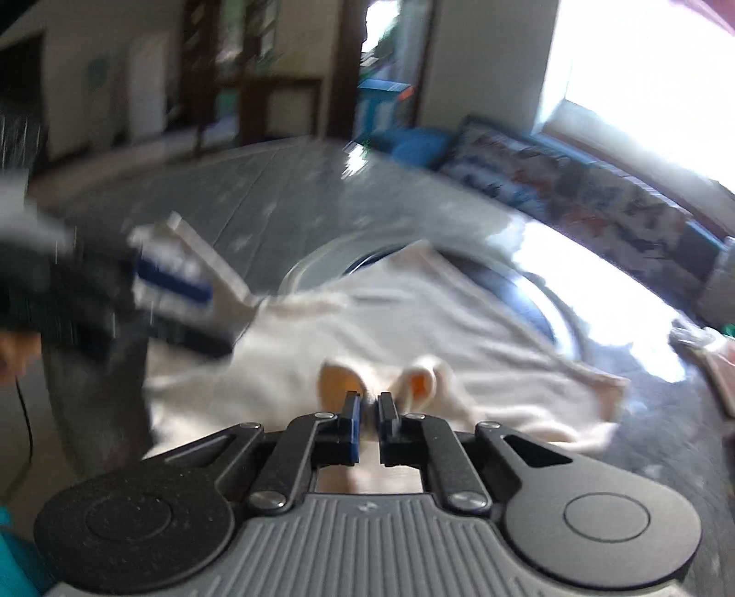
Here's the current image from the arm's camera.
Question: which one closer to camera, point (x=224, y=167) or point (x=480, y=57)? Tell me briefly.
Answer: Measured from the camera, the closer of point (x=224, y=167) and point (x=480, y=57) is point (x=224, y=167).

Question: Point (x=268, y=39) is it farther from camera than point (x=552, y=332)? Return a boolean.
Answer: true

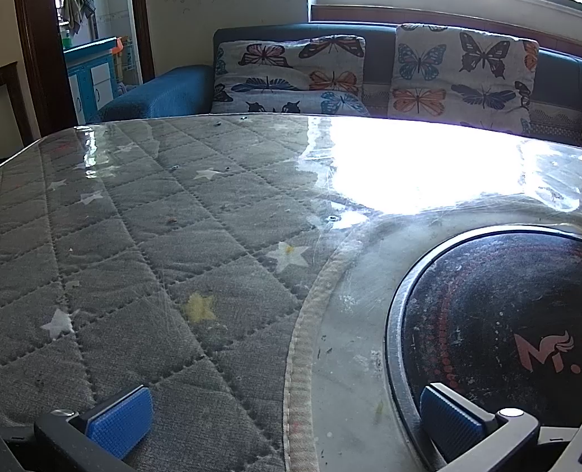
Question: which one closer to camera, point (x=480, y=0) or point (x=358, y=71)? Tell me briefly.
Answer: Measured from the camera, the closer of point (x=480, y=0) and point (x=358, y=71) is point (x=358, y=71).

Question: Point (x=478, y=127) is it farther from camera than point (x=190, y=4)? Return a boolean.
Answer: false

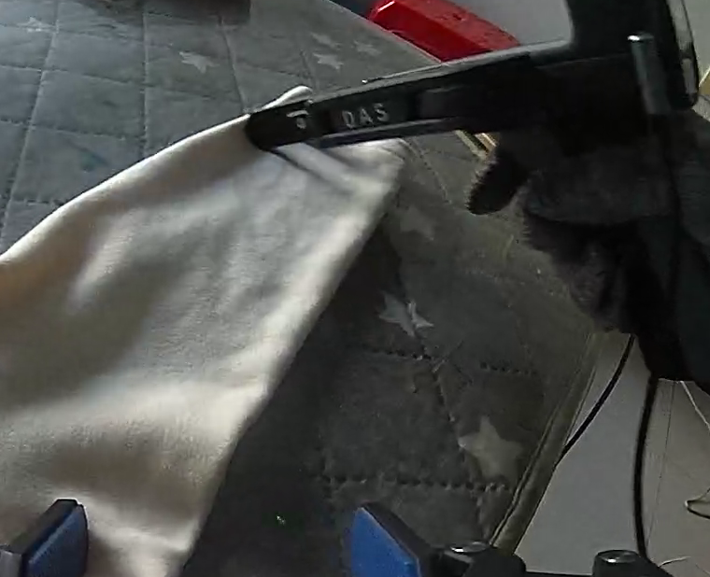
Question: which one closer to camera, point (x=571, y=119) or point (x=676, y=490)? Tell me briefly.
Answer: Measured from the camera, the closer of point (x=571, y=119) and point (x=676, y=490) is point (x=571, y=119).

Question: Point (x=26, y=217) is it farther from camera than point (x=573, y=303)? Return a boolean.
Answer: false

